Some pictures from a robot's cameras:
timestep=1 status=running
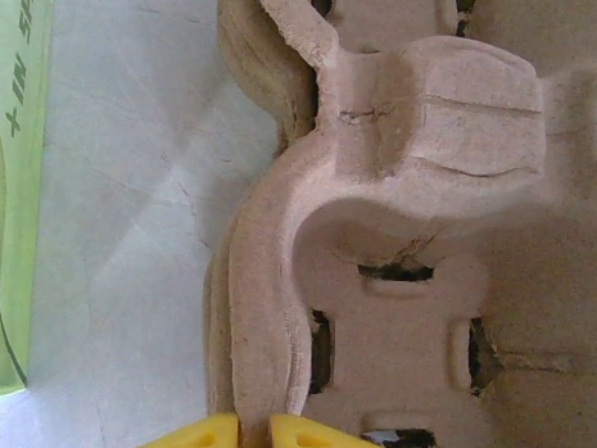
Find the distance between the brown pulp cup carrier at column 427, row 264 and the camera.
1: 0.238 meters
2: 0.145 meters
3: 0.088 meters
2: 0.145 meters

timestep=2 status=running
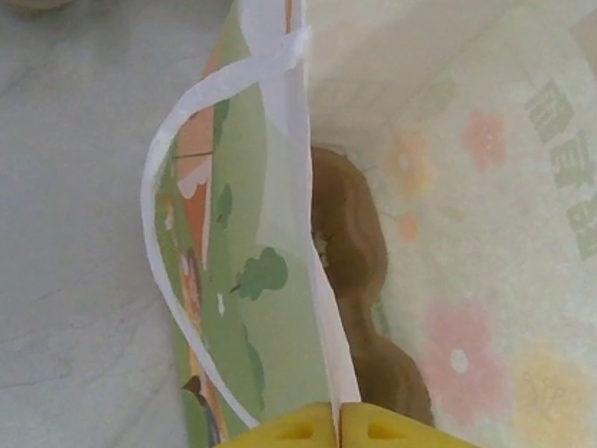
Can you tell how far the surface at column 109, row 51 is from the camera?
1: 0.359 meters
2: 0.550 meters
1: 0.359 meters

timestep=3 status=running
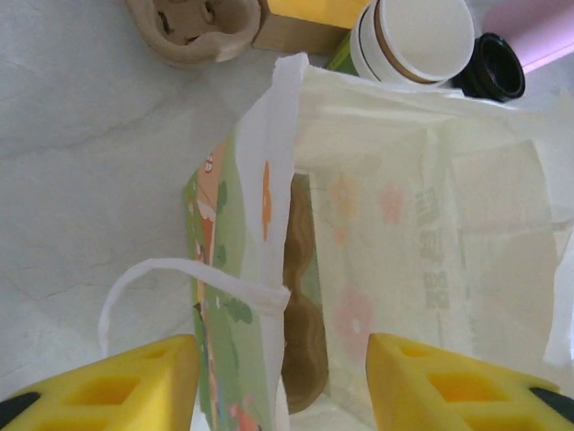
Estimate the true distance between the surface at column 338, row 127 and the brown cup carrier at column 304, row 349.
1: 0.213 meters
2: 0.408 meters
1: 0.213 meters

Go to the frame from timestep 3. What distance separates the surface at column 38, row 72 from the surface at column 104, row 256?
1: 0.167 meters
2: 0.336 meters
1: 0.167 meters

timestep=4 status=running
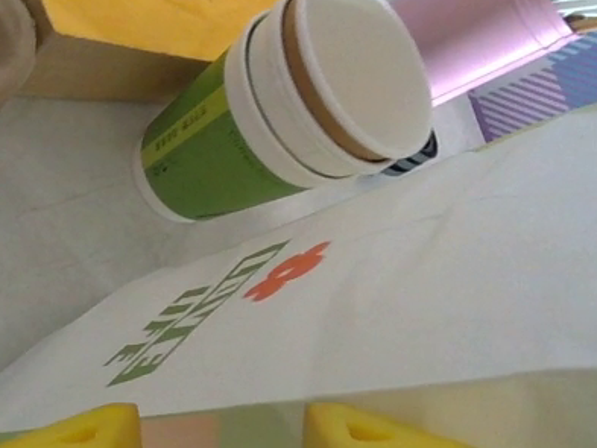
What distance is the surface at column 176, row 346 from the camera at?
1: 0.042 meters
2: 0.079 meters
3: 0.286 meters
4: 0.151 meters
4: 0.151 meters

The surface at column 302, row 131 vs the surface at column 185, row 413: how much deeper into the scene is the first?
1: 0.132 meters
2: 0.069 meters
1: 0.132 meters

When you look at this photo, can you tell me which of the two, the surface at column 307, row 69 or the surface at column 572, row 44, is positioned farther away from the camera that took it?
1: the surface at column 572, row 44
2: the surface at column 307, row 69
1: the surface at column 572, row 44

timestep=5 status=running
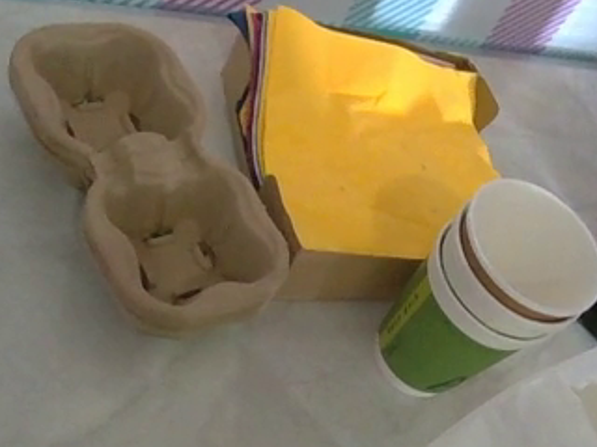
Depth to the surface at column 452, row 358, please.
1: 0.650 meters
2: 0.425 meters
2: 0.425 meters

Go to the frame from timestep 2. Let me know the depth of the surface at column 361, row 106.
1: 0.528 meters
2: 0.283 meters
2: 0.283 meters

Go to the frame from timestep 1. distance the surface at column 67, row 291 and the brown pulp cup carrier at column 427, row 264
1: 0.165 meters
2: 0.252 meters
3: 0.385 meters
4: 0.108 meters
4: 0.108 meters

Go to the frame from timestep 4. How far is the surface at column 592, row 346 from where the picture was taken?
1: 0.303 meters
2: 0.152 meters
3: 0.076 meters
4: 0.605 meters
3: 0.076 meters

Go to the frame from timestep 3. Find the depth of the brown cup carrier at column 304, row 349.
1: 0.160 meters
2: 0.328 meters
2: 0.328 meters

